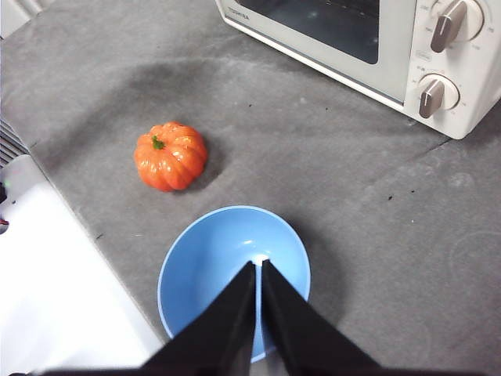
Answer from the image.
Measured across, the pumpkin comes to 7.9 cm.
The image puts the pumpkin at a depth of 39.0 cm.
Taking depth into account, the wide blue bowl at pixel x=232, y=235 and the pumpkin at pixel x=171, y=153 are 11.6 cm apart.
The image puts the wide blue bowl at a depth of 35.9 cm.
